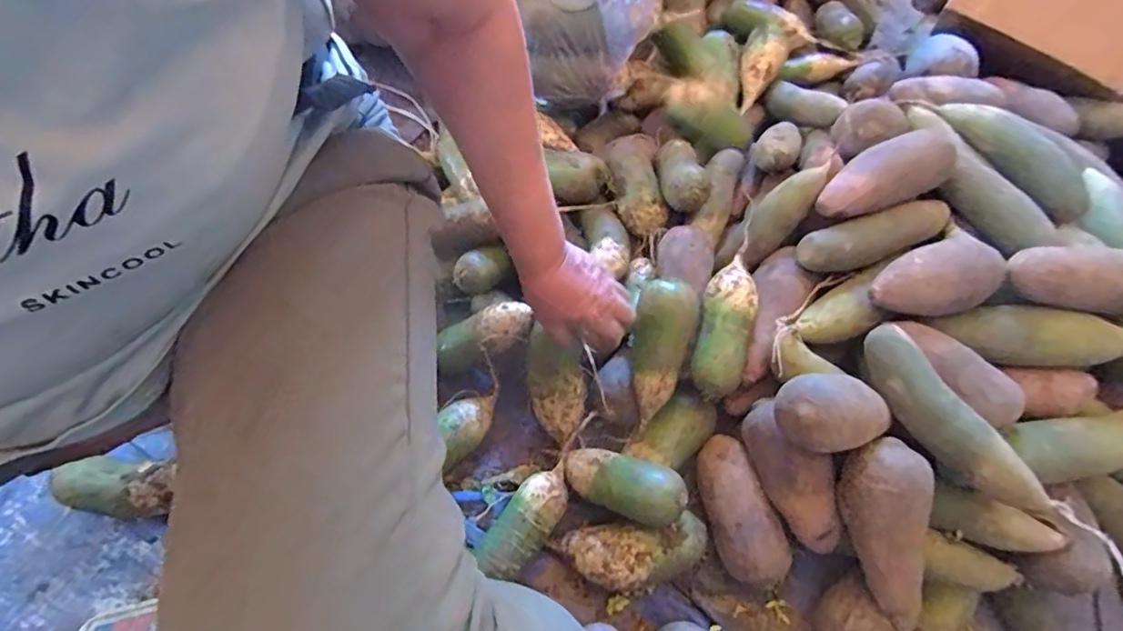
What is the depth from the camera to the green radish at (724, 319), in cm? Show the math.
Opposite edges: (739, 256), (711, 399)
Real span parallel to the image plane ≈ 16.2 cm
Span in pixels = √((739 - 711)² + (399 - 256)²) = 146 px
Focal length ≈ 560 px
Depth = focal length × real span / span in pixels = 560 × 16.2 / 146 = 62.1 cm
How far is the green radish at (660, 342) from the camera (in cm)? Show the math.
Opposite edges: (677, 279), (641, 424)
Real span parallel to the image plane ≈ 16.1 cm
Span in pixels = √((677 - 641)² + (424 - 279)²) = 149 px
Depth = focal length × real span / span in pixels = 560 × 16.1 / 149 = 60.5 cm
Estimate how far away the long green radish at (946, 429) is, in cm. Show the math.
Opposite edges: (873, 328), (1044, 512)
Real span parallel to the image plane ≈ 23.3 cm
Span in pixels = √((1044 - 873)² + (512 - 328)²) = 251 px
Depth = focal length × real span / span in pixels = 560 × 23.3 / 251 = 52.0 cm
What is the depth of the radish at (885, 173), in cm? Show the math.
Opposite edges: (815, 203), (955, 147)
Real span parallel to the image plane ≈ 16.8 cm
Span in pixels = √((955 - 815)² + (203 - 147)²) = 151 px
Depth = focal length × real span / span in pixels = 560 × 16.8 / 151 = 62.3 cm
